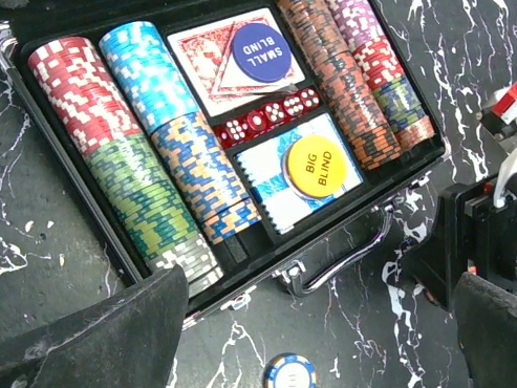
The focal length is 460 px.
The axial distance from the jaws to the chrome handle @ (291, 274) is 10.1 centimetres.
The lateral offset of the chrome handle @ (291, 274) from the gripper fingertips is 2.2 centimetres left.
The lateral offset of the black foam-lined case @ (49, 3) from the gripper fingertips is 16.4 centimetres left.
